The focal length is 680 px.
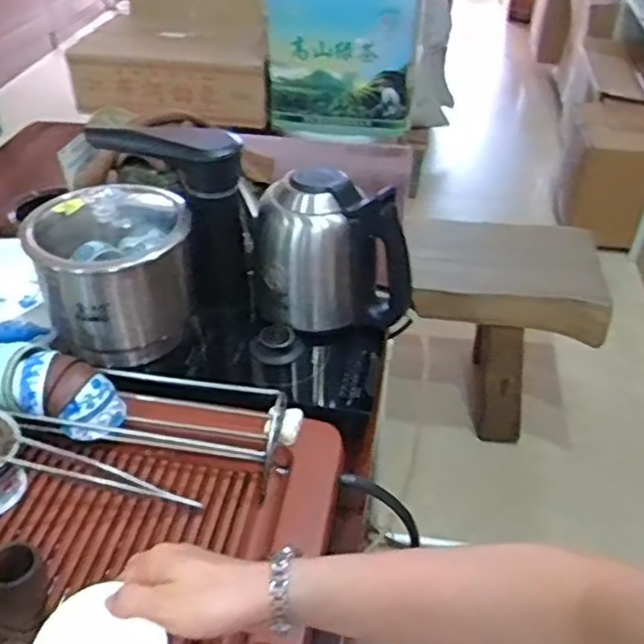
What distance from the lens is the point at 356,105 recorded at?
1.961 m

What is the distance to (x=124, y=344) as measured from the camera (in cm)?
74.5

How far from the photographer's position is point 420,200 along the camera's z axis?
2.741m

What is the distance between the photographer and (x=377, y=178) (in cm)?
123.9

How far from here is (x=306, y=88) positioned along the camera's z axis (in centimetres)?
194.5

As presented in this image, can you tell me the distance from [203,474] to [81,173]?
0.441 m

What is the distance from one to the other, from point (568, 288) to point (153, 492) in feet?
3.686

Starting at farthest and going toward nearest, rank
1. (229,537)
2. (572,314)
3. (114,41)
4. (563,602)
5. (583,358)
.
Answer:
1. (114,41)
2. (583,358)
3. (572,314)
4. (229,537)
5. (563,602)

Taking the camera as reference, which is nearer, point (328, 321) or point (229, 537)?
point (229, 537)

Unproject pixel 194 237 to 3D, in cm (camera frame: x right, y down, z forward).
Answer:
(-14.8, -9.8, 78.9)

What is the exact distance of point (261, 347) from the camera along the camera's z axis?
2.471 ft

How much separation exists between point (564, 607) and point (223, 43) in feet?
7.049

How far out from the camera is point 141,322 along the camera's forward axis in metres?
0.746

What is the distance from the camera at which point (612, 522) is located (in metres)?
1.512

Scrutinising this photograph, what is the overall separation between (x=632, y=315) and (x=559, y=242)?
0.580m

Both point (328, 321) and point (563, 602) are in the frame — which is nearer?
point (563, 602)

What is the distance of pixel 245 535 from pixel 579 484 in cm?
116.9

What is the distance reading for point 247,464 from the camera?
650 mm

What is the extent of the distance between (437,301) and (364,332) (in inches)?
30.31

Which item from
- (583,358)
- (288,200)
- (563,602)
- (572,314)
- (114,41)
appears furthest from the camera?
(114,41)

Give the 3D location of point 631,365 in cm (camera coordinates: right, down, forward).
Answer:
(84.1, 11.7, 184.9)

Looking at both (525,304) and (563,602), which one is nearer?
(563,602)

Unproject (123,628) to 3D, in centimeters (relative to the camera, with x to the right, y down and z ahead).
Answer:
(-13.4, 20.8, 46.2)
